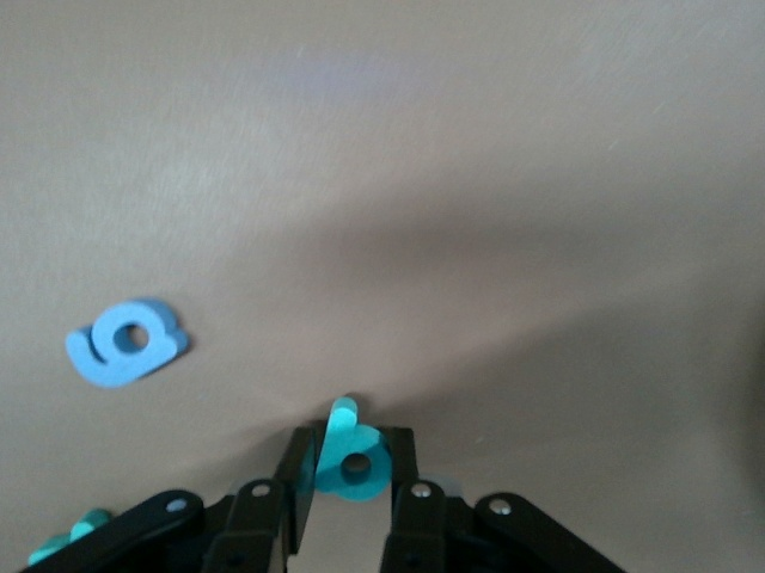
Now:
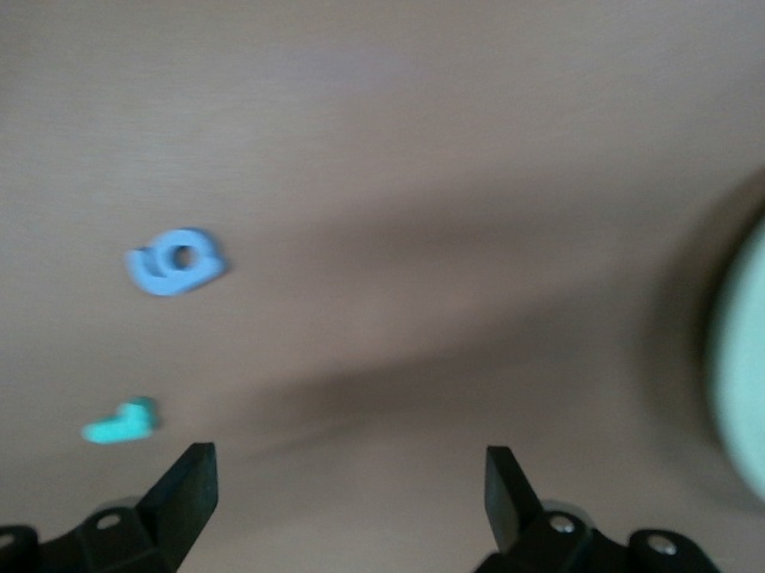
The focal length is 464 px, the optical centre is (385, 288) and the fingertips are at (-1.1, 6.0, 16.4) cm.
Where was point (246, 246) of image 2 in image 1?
[212, 316]
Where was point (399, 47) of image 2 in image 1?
[396, 50]
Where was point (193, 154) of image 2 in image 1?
[139, 206]
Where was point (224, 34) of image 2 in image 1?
[171, 51]
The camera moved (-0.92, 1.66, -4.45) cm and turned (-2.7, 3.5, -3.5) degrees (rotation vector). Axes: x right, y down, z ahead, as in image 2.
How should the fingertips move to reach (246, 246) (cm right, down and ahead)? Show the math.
Match in image 1: (212, 316)
Lens distortion: small
With the camera's turn undone = (212, 316) rotated by (2.7, -3.5, 3.5) degrees = (178, 283)
Parallax in x = 178 - 246 = -68 px
Pixels from centre = 178 - 385 = -207 px
Depth = (focal length × move right - pixels from centre × move ahead) / parallax = (464 × (-0.92) - (-207) × (-4.45)) / (-68) = (-426.88 - 921.15) / (-68) = -1348.03 / (-68) = 19.8 cm
Right of the camera = (x - centre x) × depth / focal length = (246 - 385) × 19.8 / 464 = -5.9 cm
Down from the camera = (y - centre y) × depth / focal length = (246 - 288) × 19.8 / 464 = -1.8 cm
From the fingertips = (right, down, depth) - fingertips = (-5.9, -1.8, 19.8) - (-1.1, 6.0, 16.4) = (-4.8, -7.8, 3.4) cm
Between the fingers? no
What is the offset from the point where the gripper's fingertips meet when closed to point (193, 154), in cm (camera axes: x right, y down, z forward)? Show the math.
Match in image 1: (139, 206)
Lens distortion: small
With the camera's turn undone = (139, 206) rotated by (2.7, -3.5, 3.5) degrees = (105, 163)
Parallax in x = 105 - 193 = -88 px
Pixels from centre = 105 - 385 = -280 px
Depth = (focal length × move right - pixels from centre × move ahead) / parallax = (464 × (-0.92) - (-280) × (-4.45)) / (-88) = (-426.88 - 1246) / (-88) = -1672.88 / (-88) = 19.0 cm
Right of the camera = (x - centre x) × depth / focal length = (193 - 385) × 19.0 / 464 = -7.9 cm
Down from the camera = (y - centre y) × depth / focal length = (154 - 288) × 19.0 / 464 = -5.5 cm
From the fingertips = (right, down, depth) - fingertips = (-7.9, -5.5, 19.0) - (-1.1, 6.0, 16.4) = (-6.8, -11.5, 2.6) cm
Between the fingers? no
